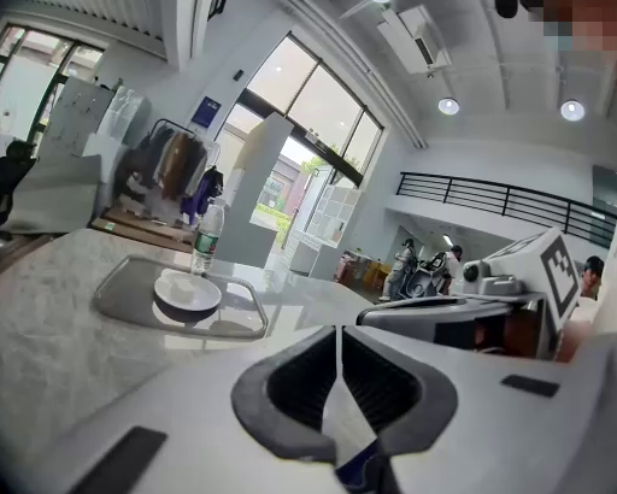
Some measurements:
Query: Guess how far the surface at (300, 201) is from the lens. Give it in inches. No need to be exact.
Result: Somewhere near 162 in.
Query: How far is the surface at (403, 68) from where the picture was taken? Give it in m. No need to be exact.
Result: Maybe 2.87 m.
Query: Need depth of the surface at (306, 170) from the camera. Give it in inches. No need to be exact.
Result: 154 in, roughly.
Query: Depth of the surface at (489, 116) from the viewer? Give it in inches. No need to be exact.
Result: That's 102 in.
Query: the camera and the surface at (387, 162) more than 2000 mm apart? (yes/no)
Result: Yes.
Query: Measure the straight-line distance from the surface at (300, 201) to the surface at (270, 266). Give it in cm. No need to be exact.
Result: It comes to 169 cm.
